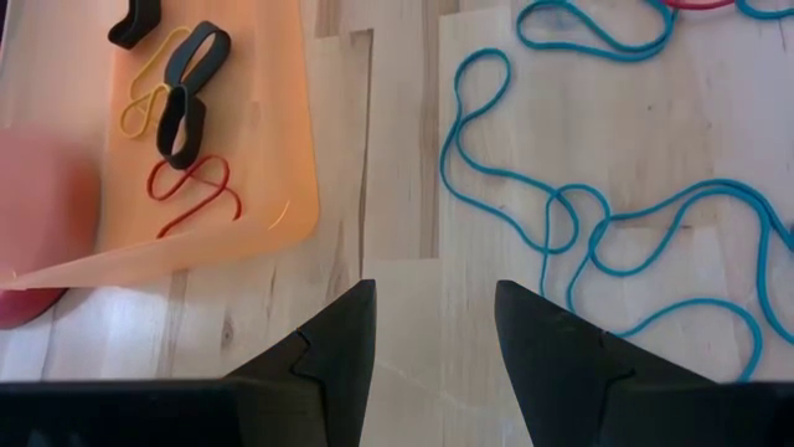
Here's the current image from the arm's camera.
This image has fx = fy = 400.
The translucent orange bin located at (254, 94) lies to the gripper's left.
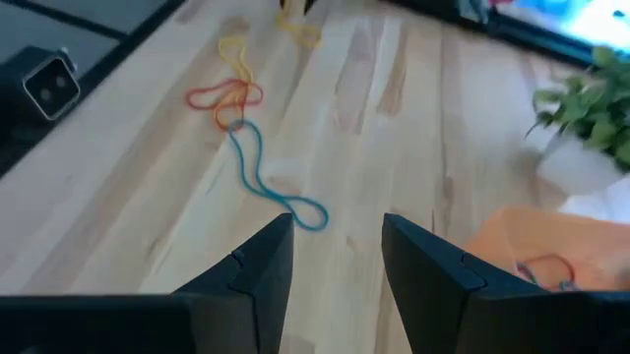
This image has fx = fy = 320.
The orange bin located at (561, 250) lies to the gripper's right.
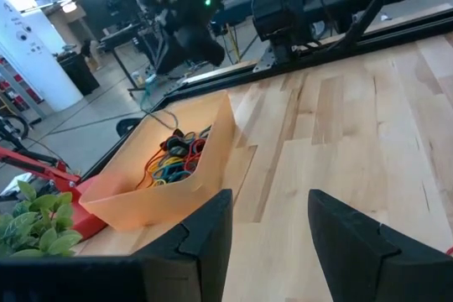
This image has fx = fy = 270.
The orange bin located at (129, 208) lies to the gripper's left.
